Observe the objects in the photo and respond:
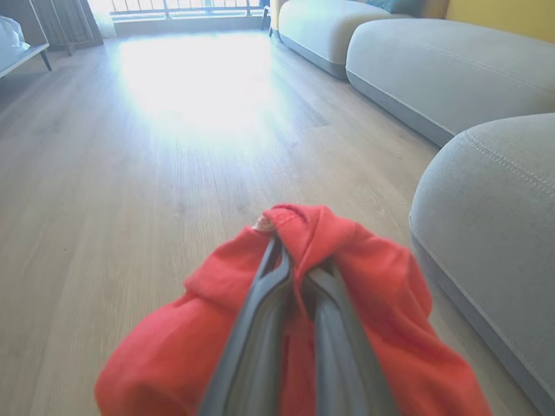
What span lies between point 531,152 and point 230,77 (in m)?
1.693

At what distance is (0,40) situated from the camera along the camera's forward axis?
141.0 cm

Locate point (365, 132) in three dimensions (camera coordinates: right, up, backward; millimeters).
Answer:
(368, 319, -1157)

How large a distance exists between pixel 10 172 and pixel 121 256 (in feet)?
2.163

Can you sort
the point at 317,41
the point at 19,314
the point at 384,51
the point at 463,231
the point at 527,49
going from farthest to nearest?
the point at 317,41 → the point at 384,51 → the point at 527,49 → the point at 19,314 → the point at 463,231

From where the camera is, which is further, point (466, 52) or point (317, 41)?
point (317, 41)

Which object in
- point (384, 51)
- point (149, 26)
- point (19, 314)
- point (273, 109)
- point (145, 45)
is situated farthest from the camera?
point (149, 26)

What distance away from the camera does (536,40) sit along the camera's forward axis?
0.912 metres

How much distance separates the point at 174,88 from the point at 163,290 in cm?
133.3

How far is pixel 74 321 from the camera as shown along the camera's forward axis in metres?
0.593

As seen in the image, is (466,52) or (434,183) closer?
(434,183)

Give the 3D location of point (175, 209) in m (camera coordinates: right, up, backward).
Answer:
(-0.285, -0.003, -0.830)

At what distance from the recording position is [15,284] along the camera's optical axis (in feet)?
2.195

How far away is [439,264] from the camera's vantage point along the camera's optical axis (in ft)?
1.683

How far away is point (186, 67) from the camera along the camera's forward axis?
1.907 meters

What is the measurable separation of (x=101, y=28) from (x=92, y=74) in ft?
3.728

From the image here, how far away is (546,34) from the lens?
94.2 cm

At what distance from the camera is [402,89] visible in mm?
1098

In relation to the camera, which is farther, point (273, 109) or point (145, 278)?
point (273, 109)

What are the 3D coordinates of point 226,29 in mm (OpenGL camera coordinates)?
(-535, 1892, -2975)

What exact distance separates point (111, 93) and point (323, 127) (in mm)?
1189

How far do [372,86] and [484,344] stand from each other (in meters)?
1.145

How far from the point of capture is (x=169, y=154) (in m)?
1.063
